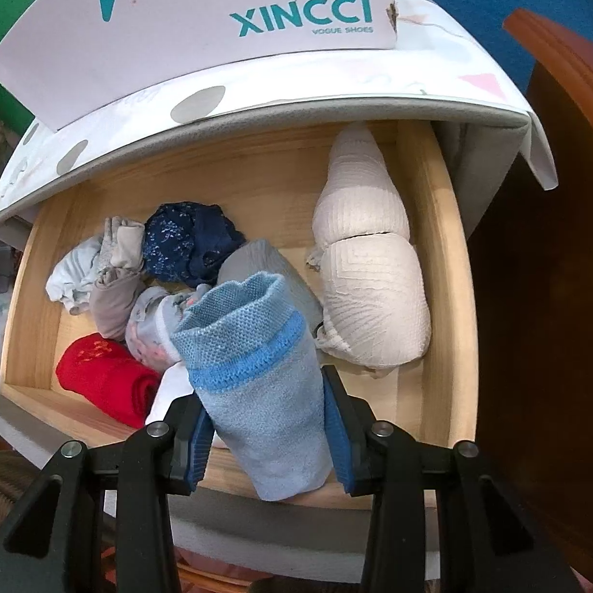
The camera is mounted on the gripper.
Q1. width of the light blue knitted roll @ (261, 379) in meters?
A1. Edge to edge, the light blue knitted roll @ (261, 379) spans 0.039 m.

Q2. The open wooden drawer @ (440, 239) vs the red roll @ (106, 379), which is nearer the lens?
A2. In the depth comparison of the open wooden drawer @ (440, 239) and the red roll @ (106, 379), the closer one is the open wooden drawer.

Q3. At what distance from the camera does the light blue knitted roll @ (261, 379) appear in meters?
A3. The depth of the light blue knitted roll @ (261, 379) is 0.082 m.

